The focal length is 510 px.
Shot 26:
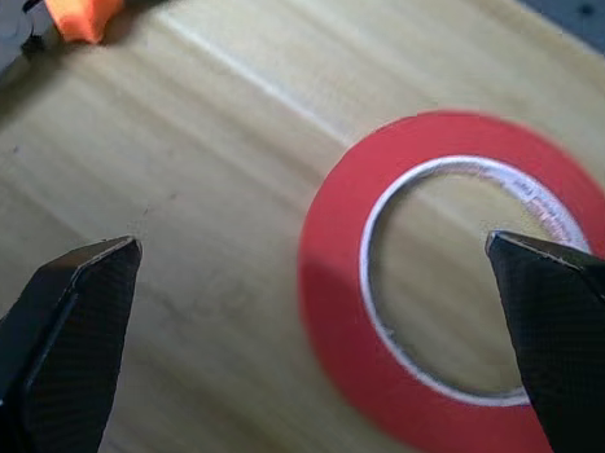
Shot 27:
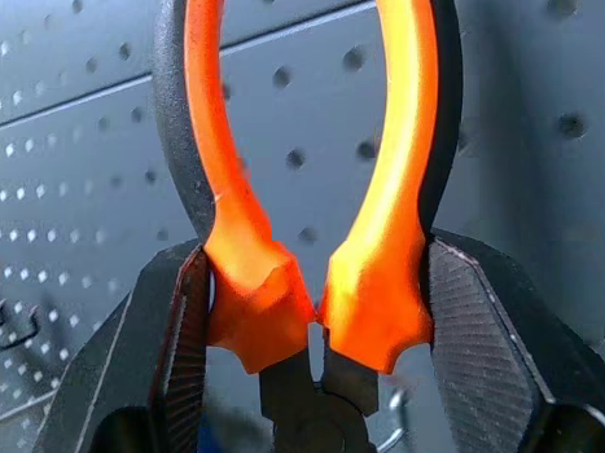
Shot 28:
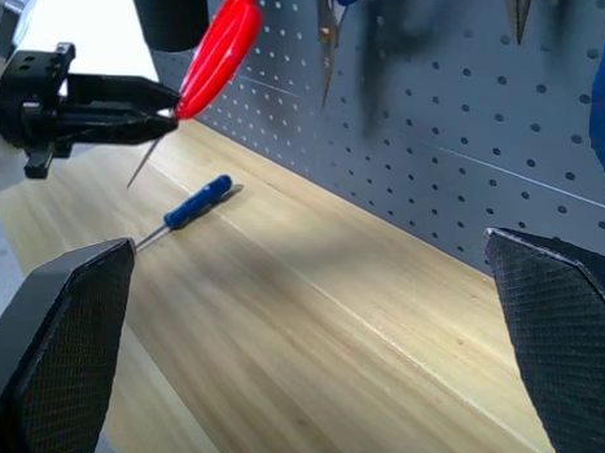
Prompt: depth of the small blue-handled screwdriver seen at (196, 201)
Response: The depth is 0.535 m.

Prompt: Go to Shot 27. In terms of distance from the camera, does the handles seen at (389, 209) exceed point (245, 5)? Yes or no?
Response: no

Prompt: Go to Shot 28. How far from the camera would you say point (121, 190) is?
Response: Looks like 0.616 m.

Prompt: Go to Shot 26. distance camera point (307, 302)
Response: The camera is 0.153 m from point (307, 302).

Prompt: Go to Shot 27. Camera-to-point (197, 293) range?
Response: Roughly 0.082 m from the viewpoint.

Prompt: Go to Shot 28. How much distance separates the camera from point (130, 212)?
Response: It's about 0.575 m away.

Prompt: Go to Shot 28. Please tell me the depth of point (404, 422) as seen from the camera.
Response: 0.330 m from the camera.

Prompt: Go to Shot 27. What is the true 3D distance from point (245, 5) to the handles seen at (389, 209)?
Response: 0.095 m

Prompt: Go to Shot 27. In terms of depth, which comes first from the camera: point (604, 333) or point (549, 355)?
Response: Looks like point (549, 355).

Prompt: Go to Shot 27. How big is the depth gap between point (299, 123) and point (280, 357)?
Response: About 0.061 m further away.

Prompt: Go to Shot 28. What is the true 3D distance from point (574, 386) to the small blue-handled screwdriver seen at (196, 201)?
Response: I'd say 0.484 m.

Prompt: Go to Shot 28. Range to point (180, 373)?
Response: It's about 0.391 m away.

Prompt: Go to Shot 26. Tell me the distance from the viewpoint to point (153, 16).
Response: Estimated at 0.173 m.

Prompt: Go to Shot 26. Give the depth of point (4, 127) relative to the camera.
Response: About 0.155 m.

